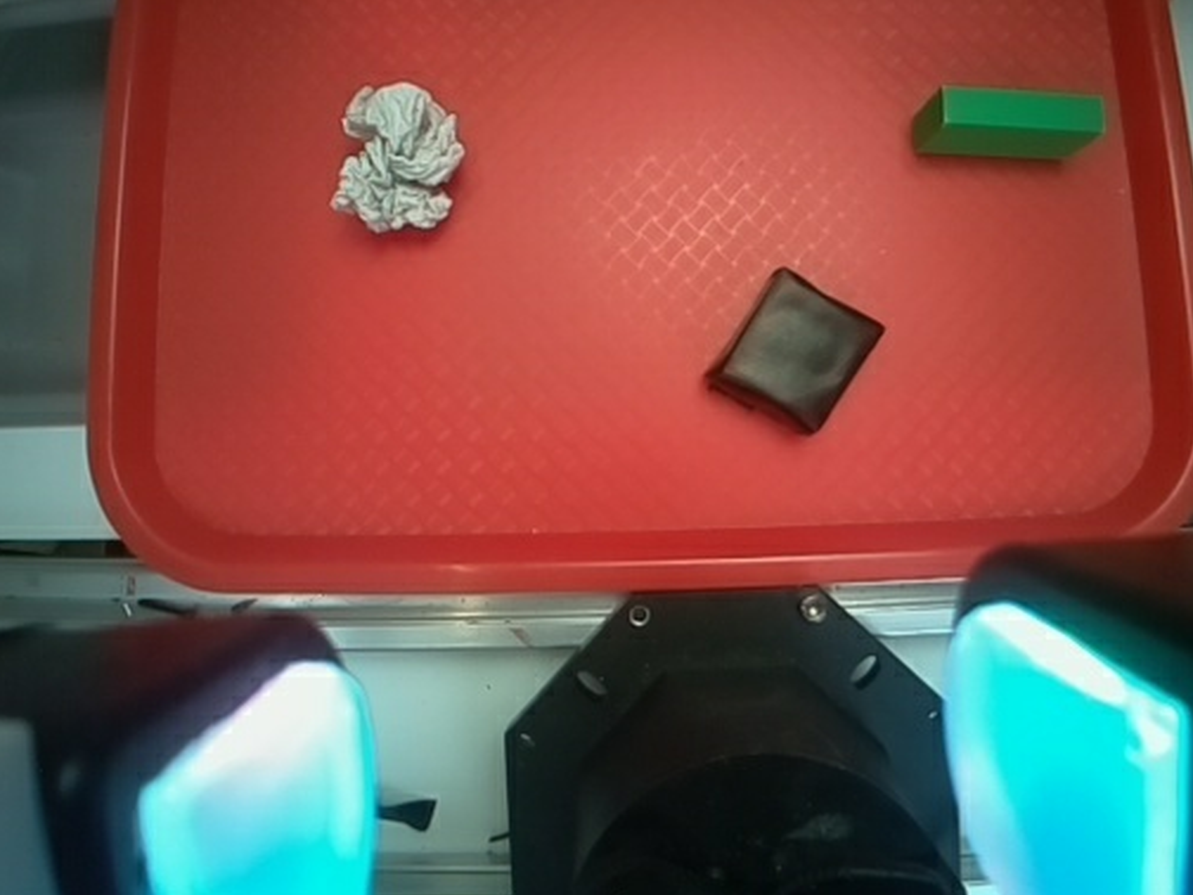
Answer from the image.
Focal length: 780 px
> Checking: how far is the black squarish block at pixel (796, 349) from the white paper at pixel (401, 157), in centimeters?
15.4cm.
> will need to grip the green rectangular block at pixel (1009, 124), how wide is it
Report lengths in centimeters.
2.7cm.
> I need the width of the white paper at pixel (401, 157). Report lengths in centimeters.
3.5cm.
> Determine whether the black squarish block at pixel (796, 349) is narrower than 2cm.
No.
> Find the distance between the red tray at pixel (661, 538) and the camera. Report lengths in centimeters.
28.1cm.
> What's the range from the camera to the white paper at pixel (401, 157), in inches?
10.6in.
